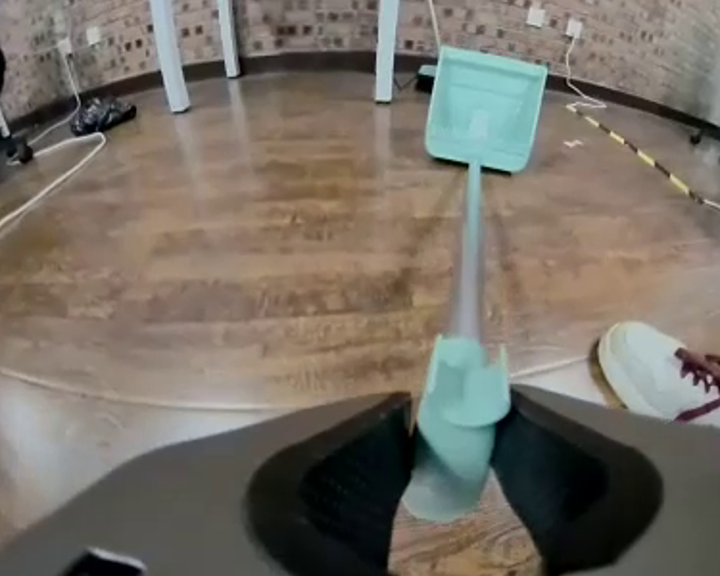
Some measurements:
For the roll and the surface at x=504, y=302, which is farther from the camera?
No roll in view, so I can't say.
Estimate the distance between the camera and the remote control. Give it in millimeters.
There isn't a remote control in this view.
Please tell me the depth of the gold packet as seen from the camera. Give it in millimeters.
I don't see the gold packet anywhere in the frame.
